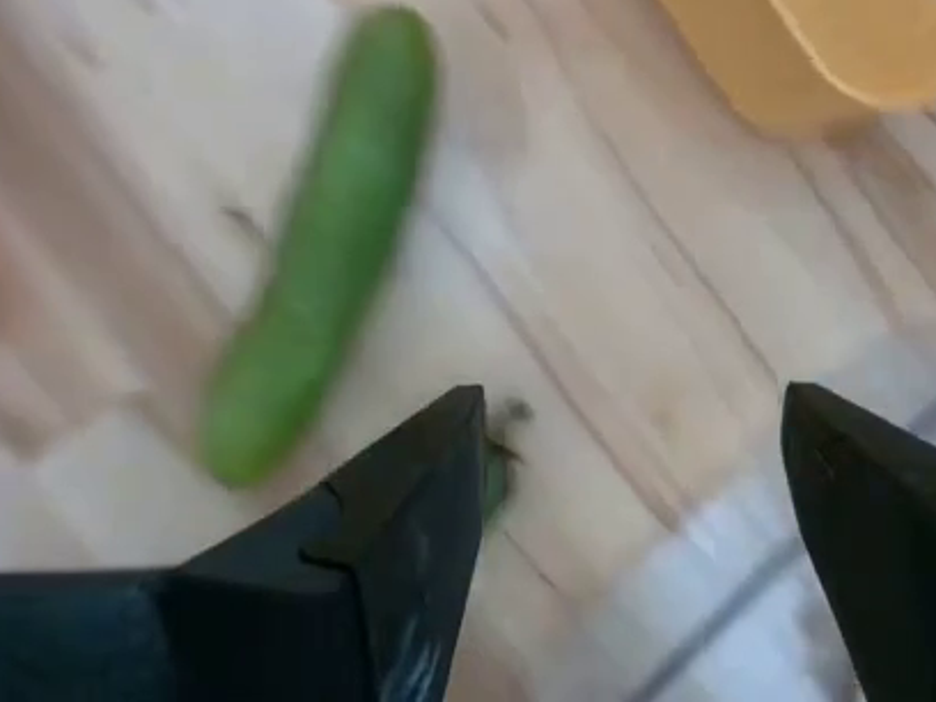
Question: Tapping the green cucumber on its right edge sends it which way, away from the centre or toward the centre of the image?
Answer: Away from the centre.

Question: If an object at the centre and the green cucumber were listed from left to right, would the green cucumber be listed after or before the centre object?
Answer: Before.

